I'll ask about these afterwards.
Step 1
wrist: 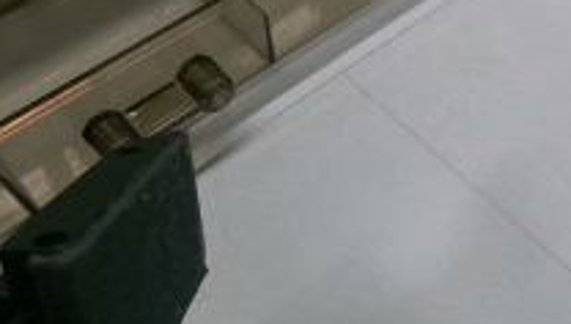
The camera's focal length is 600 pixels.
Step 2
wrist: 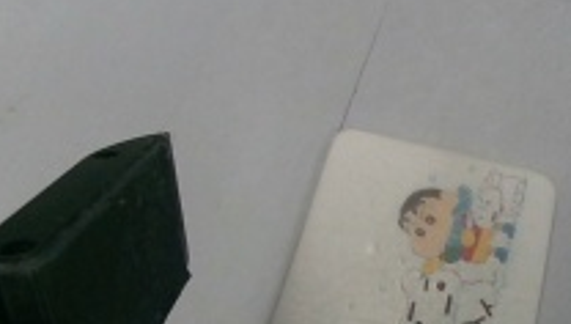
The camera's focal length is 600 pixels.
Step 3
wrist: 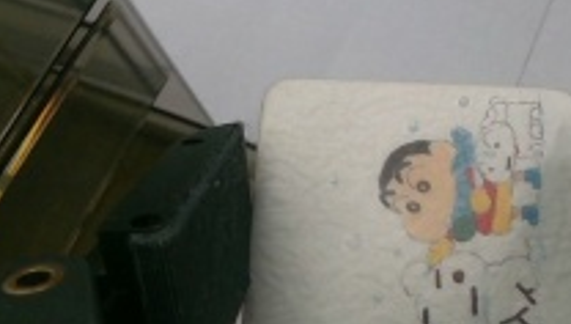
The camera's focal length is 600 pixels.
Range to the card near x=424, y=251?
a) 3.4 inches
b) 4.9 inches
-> a)
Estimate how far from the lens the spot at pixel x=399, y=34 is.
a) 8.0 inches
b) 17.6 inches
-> a)
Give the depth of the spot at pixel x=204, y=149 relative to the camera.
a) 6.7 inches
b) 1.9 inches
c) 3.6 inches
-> c)
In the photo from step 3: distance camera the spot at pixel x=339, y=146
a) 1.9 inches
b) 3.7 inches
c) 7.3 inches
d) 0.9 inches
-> b)
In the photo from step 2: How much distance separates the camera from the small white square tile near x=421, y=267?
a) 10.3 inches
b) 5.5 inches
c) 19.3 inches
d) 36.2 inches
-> b)
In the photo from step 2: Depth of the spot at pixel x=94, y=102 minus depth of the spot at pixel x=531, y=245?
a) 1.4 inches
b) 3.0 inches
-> a)
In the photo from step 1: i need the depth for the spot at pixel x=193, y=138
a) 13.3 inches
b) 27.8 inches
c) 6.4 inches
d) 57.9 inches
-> c)
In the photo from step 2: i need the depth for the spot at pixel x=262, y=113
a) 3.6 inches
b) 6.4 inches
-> b)
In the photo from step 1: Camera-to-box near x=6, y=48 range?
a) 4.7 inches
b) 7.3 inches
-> b)
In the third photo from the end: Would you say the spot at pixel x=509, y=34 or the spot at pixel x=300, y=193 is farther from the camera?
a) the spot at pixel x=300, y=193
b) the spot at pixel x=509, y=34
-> b)
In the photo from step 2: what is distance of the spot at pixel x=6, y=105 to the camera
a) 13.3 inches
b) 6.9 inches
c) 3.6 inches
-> b)
